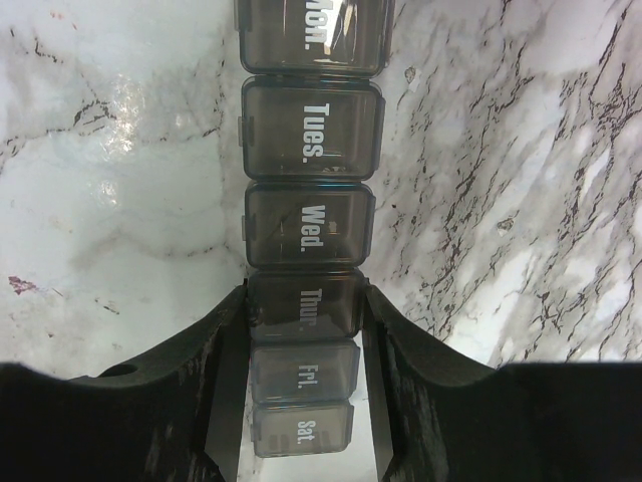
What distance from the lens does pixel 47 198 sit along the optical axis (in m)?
0.130

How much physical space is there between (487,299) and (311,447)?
95 millimetres

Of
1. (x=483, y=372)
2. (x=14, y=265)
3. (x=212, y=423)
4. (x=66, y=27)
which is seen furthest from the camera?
(x=14, y=265)

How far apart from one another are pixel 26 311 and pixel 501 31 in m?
0.194

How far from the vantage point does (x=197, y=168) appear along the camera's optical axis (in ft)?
0.433

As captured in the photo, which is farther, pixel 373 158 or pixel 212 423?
pixel 373 158

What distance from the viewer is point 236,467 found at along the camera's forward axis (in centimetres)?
11.4

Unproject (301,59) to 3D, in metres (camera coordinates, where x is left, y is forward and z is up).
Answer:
(0.006, 0.101, 0.047)

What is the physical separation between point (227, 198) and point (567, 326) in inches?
6.39

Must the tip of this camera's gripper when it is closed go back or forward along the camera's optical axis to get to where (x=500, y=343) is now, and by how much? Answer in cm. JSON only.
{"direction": "forward", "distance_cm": 3.1}

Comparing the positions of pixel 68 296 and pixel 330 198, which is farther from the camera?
pixel 68 296

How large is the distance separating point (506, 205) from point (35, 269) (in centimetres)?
17.6

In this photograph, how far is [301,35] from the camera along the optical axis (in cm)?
9.9

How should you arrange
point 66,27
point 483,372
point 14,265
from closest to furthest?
point 483,372 → point 66,27 → point 14,265

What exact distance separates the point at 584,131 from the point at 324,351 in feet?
0.409

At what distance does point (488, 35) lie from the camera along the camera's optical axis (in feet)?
0.415

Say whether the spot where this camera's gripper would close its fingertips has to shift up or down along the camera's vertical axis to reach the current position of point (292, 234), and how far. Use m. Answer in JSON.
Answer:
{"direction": "up", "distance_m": 0.022}

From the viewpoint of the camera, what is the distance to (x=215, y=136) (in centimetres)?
12.9

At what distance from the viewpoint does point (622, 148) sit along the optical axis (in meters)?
0.148

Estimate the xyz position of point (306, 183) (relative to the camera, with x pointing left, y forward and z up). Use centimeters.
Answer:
(0.5, 11.6, 1.8)

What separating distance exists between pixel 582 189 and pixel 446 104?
0.222 ft

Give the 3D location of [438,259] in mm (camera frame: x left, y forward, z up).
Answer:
(-46, 158, -7)

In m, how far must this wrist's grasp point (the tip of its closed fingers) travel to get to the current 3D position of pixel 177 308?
0.051

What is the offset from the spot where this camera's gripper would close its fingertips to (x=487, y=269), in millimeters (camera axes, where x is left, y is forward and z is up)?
(-74, 14, 9)

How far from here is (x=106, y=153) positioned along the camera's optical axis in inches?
4.99

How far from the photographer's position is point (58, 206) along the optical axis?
0.431ft

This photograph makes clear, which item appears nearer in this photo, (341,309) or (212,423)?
(212,423)
